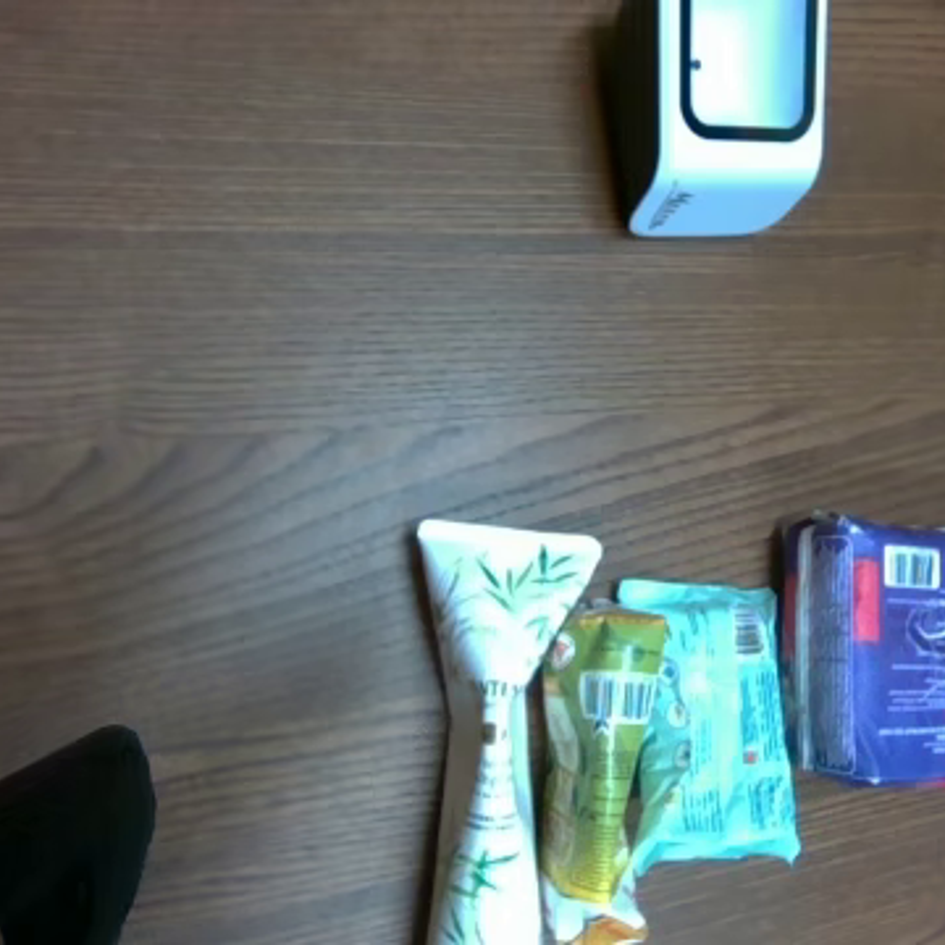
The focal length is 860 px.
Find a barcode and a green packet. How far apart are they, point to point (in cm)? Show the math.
Barcode: pixel (618, 694), depth ≈ 34.3 cm
Green packet: pixel (717, 788), depth ≈ 37.0 cm
Difference in the image plane ≈ 6.6 cm
Depth difference = 37.0 - 34.3 = 2.7 cm
Total distance = sqrt(difference in the image plane^2 + depth difference^2) = sqrt(6.6^2 + 2.7^2) = 7.1 cm
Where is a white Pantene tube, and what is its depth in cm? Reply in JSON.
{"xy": [507, 576], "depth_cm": 36.5}
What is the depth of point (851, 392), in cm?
47.5
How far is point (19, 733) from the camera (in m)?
0.319
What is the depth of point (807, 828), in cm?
43.1
